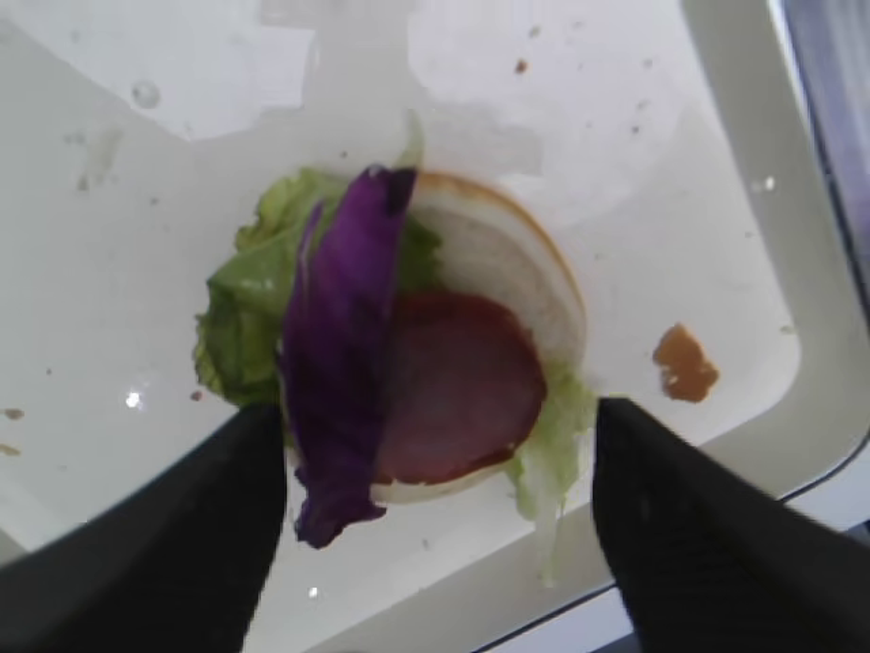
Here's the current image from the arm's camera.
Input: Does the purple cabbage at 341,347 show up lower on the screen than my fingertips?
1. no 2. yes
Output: 1
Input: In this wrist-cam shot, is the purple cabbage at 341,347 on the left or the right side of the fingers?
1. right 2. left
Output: 2
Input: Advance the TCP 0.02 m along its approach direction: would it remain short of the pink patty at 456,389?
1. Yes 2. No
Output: 1
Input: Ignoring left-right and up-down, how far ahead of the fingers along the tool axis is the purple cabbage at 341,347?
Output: 2.2 cm.
